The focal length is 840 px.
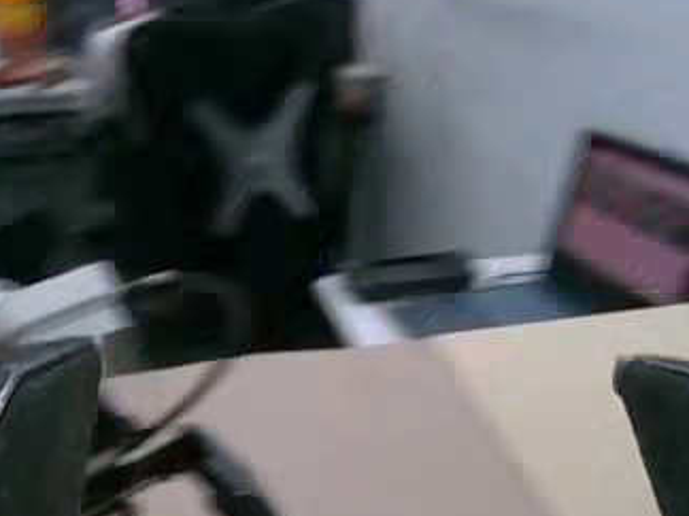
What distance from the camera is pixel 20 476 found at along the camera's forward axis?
0.232 ft

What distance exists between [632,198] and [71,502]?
3.211 ft

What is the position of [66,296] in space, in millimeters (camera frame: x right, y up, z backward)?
(-114, -16, -341)

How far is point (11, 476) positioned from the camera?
69 millimetres

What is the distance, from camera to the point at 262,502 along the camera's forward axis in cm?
35.8

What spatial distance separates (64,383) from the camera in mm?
84

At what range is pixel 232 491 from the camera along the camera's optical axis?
0.353 metres

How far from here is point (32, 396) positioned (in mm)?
76

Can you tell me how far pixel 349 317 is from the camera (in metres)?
1.169

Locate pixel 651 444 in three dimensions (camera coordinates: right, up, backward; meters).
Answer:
(0.036, -0.022, -0.097)

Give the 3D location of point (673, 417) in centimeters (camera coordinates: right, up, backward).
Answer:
(3.5, -1.7, -9.0)

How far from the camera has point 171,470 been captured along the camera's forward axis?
13.76 inches

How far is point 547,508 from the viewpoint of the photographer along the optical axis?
50.9 centimetres
